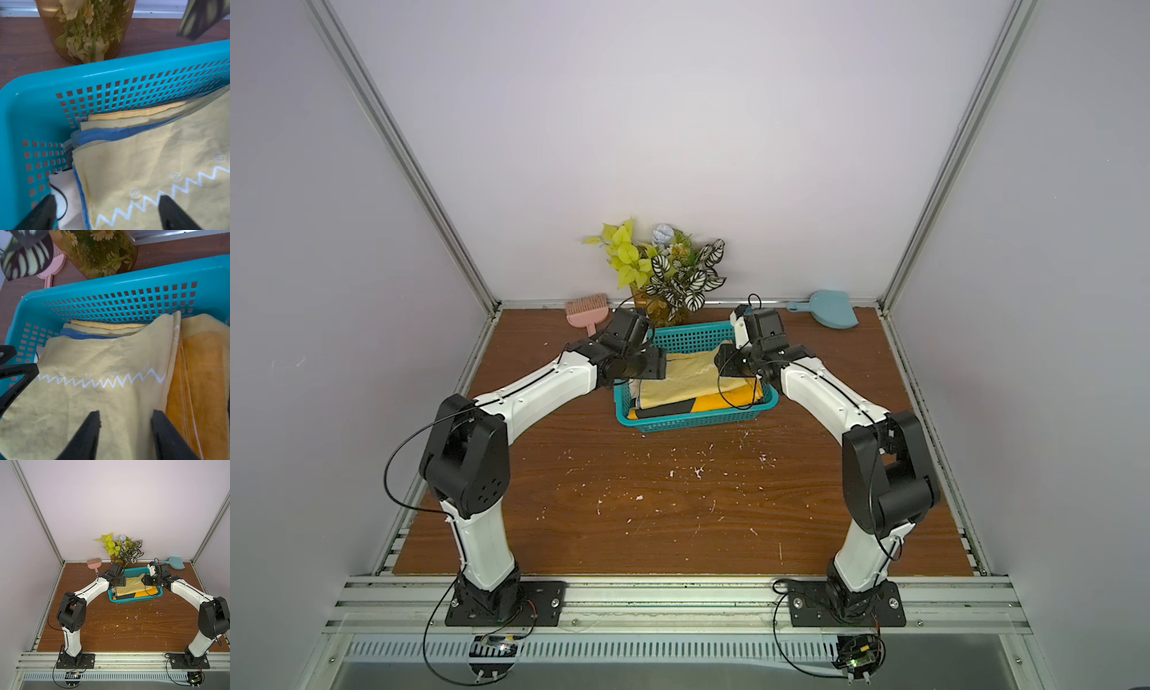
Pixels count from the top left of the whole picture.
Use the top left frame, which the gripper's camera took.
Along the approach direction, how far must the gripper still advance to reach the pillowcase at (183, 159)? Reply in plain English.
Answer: Moving straight along its axis, the tool tip reaches the level of the pillowcase at (183, 159) after 6.2 cm.
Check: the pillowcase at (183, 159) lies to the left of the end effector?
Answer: no
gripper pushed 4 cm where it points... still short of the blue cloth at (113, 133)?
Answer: yes
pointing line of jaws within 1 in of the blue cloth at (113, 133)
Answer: yes
